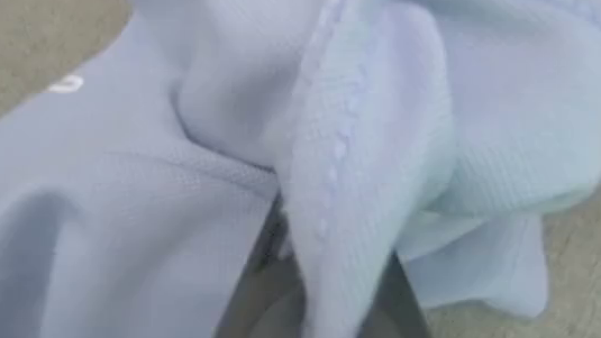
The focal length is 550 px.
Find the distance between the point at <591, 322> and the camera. The point at <591, 322> is at a depth of 5.6 inches.
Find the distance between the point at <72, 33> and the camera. The point at <72, 33> is at a depth of 8.6 inches.
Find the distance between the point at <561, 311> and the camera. The point at <561, 311> is at a depth of 5.7 inches.
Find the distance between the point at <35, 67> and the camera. The point at <35, 67> is at a depth of 8.5 inches.
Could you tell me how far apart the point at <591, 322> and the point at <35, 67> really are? The actual distance between the point at <591, 322> and the point at <35, 67> is close to 8.2 inches.
